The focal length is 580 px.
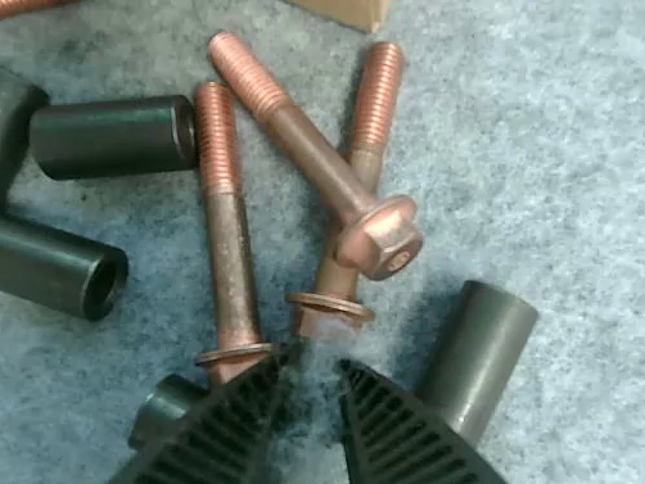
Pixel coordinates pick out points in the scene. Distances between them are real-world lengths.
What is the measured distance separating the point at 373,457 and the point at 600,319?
0.231 feet

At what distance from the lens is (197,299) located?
0.14 metres

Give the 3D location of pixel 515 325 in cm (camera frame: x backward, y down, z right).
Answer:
(-12.0, 1.8, 4.1)

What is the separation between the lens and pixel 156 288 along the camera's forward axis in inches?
5.67

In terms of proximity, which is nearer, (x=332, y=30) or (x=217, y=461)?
(x=217, y=461)

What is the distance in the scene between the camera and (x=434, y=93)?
0.14 metres

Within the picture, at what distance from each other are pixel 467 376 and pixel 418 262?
3.2cm

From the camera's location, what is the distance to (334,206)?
0.414ft

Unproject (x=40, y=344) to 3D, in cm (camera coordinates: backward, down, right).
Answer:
(-14.4, 2.5, -6.8)

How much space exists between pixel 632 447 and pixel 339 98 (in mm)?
108

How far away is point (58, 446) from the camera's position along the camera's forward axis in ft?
0.46

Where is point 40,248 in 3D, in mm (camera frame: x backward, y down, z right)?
(-133, 1, -62)

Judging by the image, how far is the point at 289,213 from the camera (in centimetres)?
14.4

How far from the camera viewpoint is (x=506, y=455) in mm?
130

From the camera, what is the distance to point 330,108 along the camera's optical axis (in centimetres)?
14.7

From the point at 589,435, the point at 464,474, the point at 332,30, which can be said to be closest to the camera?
the point at 464,474

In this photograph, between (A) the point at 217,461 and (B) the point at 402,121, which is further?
(B) the point at 402,121

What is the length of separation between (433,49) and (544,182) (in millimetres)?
44

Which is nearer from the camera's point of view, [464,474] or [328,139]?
[464,474]

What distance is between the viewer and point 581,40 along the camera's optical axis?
5.65 inches

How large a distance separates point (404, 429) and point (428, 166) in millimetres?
69

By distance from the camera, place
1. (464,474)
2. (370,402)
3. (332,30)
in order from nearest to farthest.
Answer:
(464,474) → (370,402) → (332,30)

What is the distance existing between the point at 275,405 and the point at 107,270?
0.180ft
